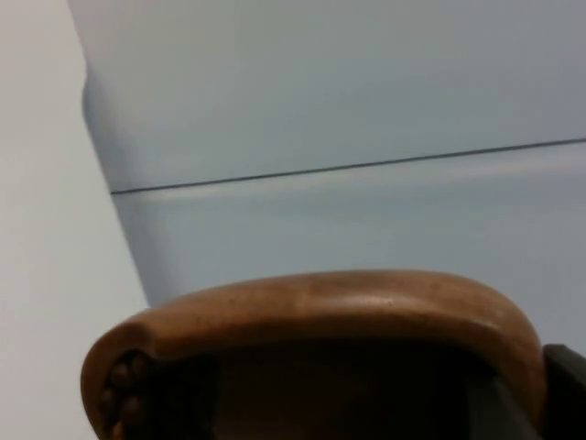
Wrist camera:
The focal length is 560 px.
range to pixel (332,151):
50 centimeters
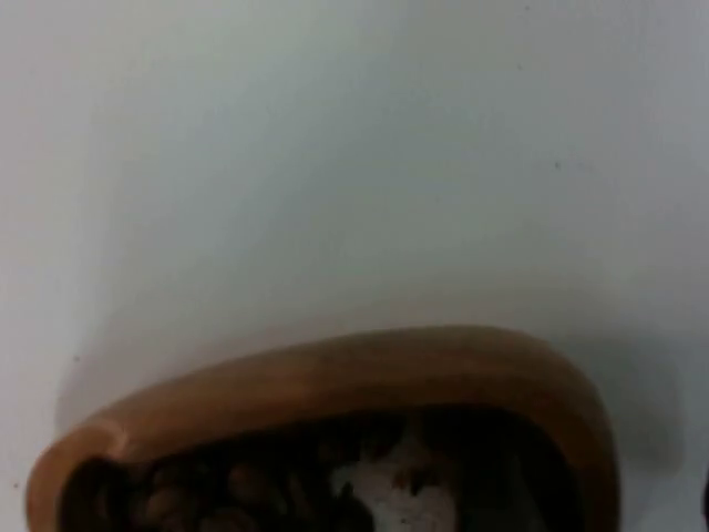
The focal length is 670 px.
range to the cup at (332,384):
10 centimeters
